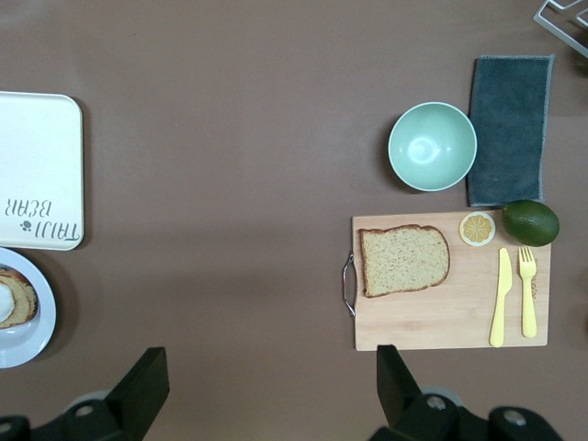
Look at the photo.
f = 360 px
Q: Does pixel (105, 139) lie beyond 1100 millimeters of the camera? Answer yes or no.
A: No.
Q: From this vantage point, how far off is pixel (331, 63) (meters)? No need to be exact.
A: 0.58
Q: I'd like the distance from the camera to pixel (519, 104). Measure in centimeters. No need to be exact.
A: 57
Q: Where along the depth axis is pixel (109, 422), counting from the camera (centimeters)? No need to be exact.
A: 10
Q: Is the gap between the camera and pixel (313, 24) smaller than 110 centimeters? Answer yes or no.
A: Yes.
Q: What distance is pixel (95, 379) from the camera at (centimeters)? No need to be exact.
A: 65
